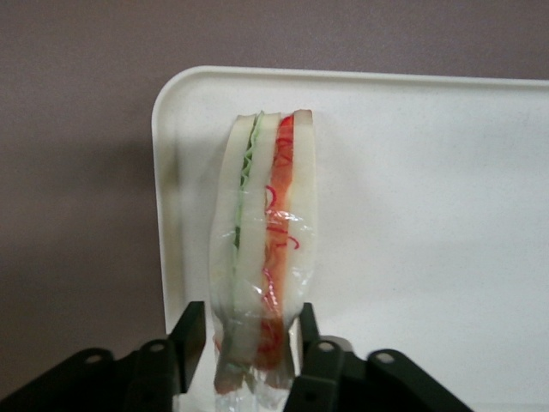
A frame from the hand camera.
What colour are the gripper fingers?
Black
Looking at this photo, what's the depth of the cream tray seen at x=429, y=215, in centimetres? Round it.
That's 23 cm.
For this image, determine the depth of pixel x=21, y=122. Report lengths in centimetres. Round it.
That's 21 cm.
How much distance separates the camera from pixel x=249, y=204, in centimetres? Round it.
Depth: 15 cm.
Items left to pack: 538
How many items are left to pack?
There are 538 items left to pack.
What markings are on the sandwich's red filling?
Darker red squiggly lines
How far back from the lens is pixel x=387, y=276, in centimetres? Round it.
It's roughly 24 cm from the lens.
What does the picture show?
A black two-fingered gripper is at a sandwich in clear wrapping, on a white tray on a brownish-grey surface.
